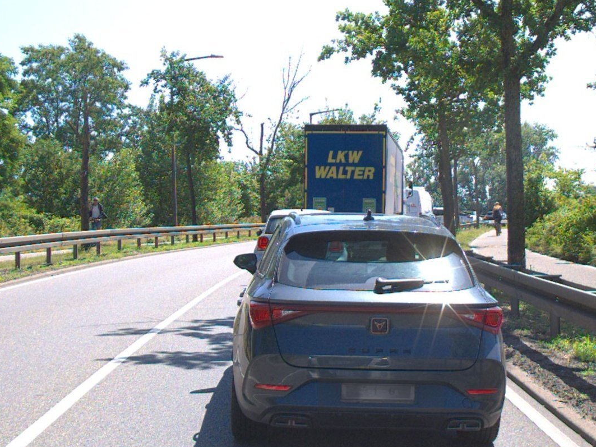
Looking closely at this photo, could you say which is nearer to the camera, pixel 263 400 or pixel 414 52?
pixel 263 400

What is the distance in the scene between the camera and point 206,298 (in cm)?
1514

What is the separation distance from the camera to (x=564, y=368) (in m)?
7.85

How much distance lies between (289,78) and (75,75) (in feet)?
62.9

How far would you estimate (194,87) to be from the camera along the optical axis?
39096 millimetres

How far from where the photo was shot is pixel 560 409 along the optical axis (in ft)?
22.3

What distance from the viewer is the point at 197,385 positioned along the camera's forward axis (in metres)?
7.72

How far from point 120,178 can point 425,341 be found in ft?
147

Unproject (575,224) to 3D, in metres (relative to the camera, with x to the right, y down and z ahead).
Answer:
(7.39, 0.03, 24.13)

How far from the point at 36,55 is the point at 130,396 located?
6048 cm

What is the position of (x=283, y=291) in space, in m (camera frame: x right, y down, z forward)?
(-0.08, 0.37, 5.10)

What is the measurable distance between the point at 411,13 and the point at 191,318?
50.6ft

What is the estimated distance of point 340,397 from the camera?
4682 mm

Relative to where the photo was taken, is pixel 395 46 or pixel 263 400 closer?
pixel 263 400

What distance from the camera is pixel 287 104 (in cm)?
5118

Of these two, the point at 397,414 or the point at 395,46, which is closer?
the point at 397,414

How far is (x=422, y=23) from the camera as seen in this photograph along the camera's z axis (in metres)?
26.0

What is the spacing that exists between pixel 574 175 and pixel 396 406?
121ft

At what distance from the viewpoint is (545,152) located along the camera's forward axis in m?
34.6

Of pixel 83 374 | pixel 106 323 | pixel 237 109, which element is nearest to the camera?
pixel 83 374

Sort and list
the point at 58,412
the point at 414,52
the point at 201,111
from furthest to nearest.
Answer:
1. the point at 201,111
2. the point at 414,52
3. the point at 58,412

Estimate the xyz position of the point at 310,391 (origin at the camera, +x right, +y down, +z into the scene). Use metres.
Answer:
(0.07, 0.85, 4.83)

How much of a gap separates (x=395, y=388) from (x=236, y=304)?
31.4ft
